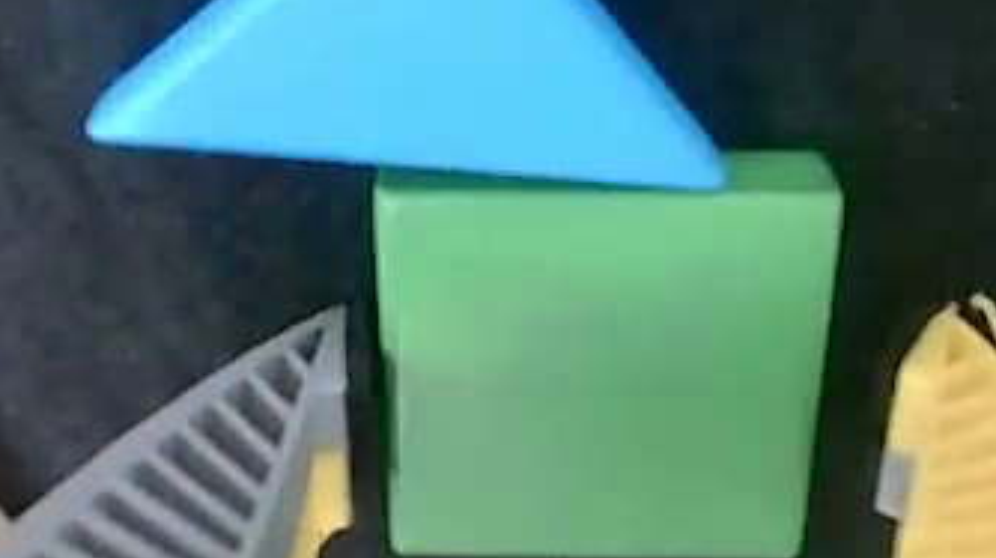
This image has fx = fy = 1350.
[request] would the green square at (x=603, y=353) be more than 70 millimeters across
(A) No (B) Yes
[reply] (A)
